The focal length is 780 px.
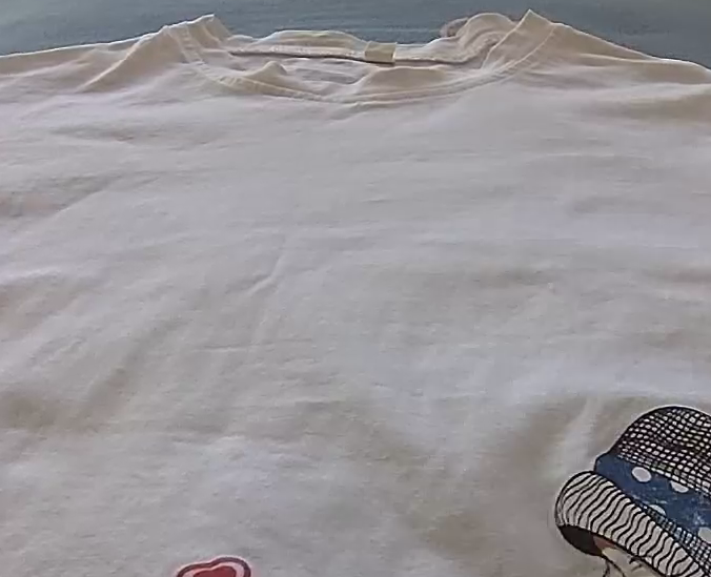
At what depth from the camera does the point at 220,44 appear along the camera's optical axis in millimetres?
401

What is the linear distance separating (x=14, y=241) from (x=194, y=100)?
0.120 metres

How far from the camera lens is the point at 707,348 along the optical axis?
202 millimetres

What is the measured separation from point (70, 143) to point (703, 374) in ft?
0.863

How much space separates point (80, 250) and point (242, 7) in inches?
10.28

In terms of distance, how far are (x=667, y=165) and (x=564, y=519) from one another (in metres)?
0.176

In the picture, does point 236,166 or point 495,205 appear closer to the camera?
point 495,205

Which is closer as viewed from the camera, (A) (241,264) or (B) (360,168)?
(A) (241,264)

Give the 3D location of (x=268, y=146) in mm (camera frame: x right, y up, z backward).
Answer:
(-34, 57, -306)

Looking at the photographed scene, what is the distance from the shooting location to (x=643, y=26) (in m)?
0.425

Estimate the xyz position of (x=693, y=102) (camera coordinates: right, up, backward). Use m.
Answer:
(0.152, 0.090, -0.329)

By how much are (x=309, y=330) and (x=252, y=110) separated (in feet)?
0.500

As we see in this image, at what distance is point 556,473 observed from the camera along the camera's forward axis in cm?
17.1

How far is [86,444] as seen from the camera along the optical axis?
184 mm

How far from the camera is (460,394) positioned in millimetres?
192

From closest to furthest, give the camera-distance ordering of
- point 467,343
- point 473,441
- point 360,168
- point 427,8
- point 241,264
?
point 473,441 < point 467,343 < point 241,264 < point 360,168 < point 427,8

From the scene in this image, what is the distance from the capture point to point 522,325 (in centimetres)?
21.2

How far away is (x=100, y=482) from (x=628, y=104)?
0.891ft

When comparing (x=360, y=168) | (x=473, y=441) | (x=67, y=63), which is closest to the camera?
(x=473, y=441)

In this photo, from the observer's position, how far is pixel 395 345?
0.207 m

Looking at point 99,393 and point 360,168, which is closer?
point 99,393

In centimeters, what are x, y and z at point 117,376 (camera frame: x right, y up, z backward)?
(-6.4, -2.2, -20.3)

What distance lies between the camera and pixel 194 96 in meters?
0.353
